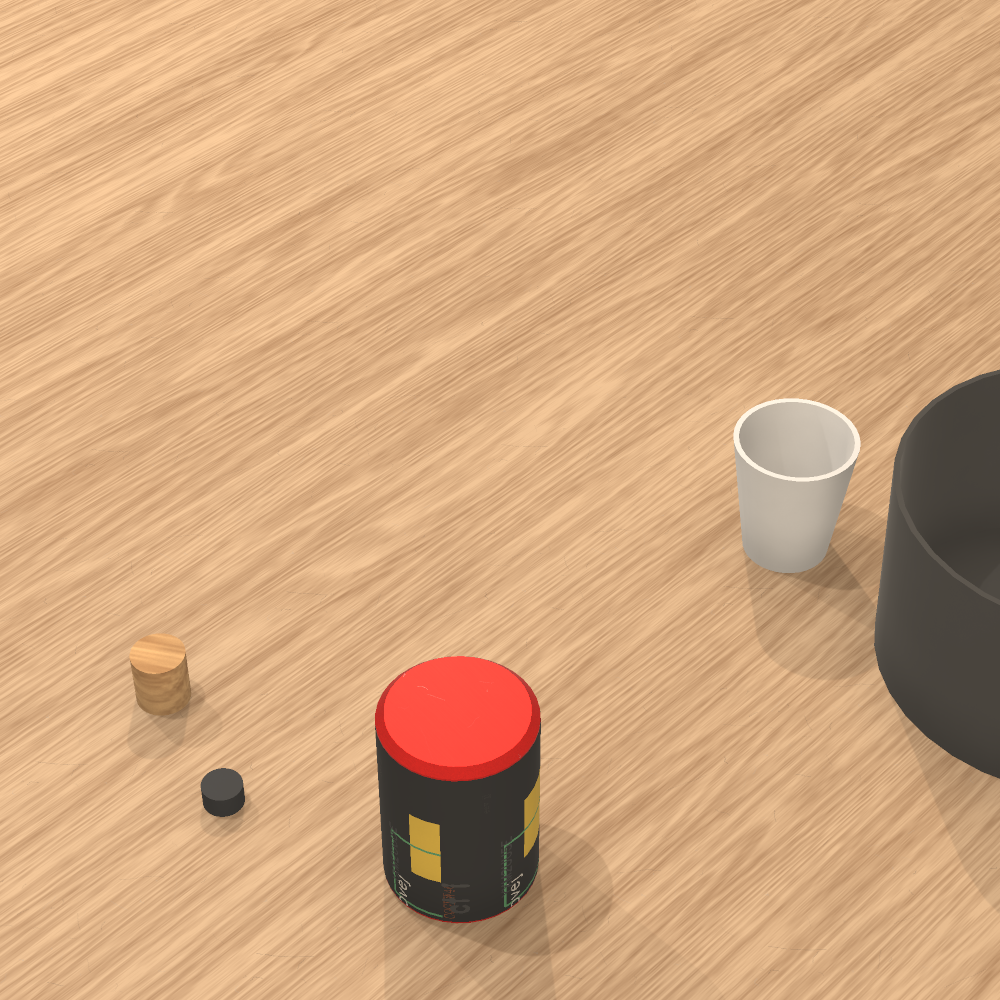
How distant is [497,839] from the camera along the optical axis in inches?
39.87

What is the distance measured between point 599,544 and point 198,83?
54.2 centimetres

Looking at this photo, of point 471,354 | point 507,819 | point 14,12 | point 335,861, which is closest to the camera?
point 507,819

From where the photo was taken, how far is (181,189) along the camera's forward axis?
58.76 inches

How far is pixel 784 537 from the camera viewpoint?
1.20m

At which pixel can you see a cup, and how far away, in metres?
[787,505], 1.181 metres

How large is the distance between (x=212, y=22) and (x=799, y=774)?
80.4cm

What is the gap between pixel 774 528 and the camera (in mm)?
1198

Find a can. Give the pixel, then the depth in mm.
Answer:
[459,787], 982 mm

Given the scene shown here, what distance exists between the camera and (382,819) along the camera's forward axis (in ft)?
3.40

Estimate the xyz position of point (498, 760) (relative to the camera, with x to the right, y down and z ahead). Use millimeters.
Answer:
(-1, 114, 982)

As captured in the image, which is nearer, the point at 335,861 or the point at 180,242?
the point at 335,861

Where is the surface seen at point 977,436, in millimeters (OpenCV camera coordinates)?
(252, -34, 1192)

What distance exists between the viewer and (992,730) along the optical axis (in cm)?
109.7

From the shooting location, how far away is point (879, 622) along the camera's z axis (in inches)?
45.81

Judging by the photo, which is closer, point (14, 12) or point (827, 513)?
point (827, 513)

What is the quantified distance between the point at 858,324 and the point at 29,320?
0.51 metres

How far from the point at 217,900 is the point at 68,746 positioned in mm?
128

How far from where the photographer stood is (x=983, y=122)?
1549mm
